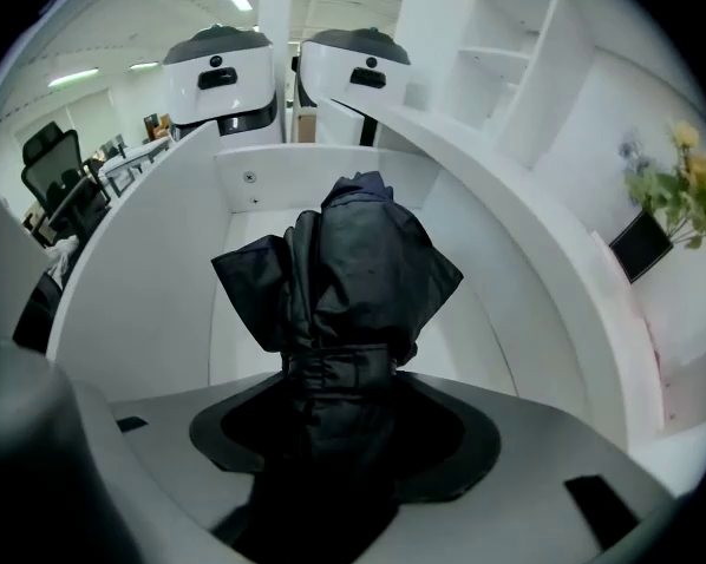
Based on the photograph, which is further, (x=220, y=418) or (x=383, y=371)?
(x=383, y=371)

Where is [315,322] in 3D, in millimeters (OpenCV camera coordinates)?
(-19, 21, 89)

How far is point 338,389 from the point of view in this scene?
8.0cm

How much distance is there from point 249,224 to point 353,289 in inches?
7.58

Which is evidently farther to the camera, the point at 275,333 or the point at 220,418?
the point at 275,333

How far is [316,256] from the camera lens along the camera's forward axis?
0.097 meters

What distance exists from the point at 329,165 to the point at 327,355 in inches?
8.06

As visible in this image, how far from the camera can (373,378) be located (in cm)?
8.3

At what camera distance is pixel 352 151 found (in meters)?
0.181

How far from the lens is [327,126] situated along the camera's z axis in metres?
0.335

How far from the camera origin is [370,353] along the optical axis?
8.6 centimetres

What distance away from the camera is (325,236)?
9.6 centimetres

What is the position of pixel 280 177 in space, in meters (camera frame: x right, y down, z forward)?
(-0.086, -0.126, 0.187)

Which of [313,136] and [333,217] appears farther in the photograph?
[313,136]

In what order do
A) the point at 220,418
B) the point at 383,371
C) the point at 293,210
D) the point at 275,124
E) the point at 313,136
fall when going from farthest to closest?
the point at 275,124 > the point at 313,136 > the point at 293,210 > the point at 383,371 > the point at 220,418

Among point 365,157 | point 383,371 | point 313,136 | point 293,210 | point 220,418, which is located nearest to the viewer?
point 220,418

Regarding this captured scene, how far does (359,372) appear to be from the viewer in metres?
0.083

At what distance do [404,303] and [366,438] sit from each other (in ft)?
0.237

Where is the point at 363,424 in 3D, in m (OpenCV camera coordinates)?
(0.005, 0.070, 0.074)

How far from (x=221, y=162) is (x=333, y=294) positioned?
0.206 m

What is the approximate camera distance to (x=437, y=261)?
3.88 inches
